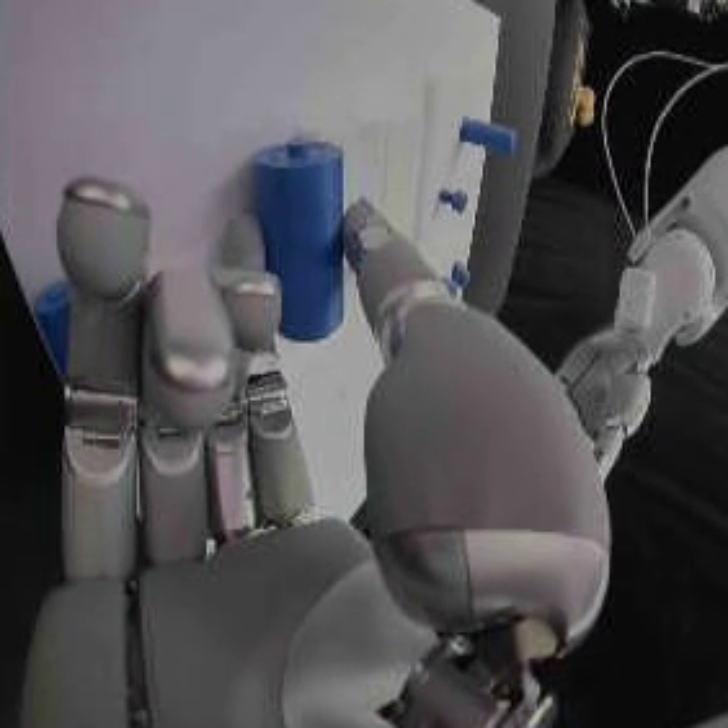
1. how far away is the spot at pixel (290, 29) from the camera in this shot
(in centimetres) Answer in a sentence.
The spot at pixel (290, 29) has a depth from the camera of 10.6 centimetres.
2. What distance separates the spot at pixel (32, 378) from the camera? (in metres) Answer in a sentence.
The z-distance from the camera to the spot at pixel (32, 378) is 0.078 metres.
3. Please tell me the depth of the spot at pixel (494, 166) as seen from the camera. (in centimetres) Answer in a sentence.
From the viewpoint of this photo, the spot at pixel (494, 166) is 38.4 centimetres away.
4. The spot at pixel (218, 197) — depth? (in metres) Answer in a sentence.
Along the camera's viewing axis, the spot at pixel (218, 197) is 0.111 metres out.
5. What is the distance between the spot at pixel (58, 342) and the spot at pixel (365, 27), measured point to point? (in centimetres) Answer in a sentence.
The spot at pixel (58, 342) and the spot at pixel (365, 27) are 16.6 centimetres apart.
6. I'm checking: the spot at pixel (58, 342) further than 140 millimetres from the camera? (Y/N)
N
